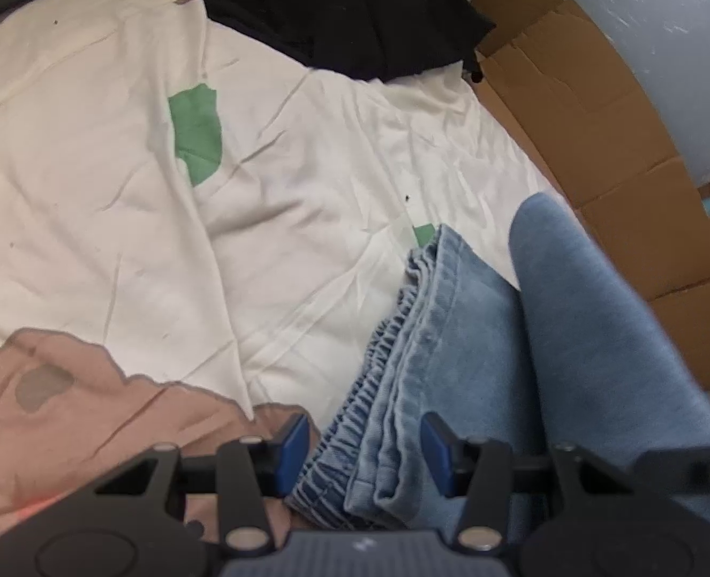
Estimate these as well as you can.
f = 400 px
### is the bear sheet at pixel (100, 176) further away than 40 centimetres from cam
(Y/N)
N

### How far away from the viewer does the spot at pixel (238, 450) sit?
9 centimetres

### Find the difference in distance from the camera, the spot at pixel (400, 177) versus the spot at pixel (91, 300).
14 centimetres

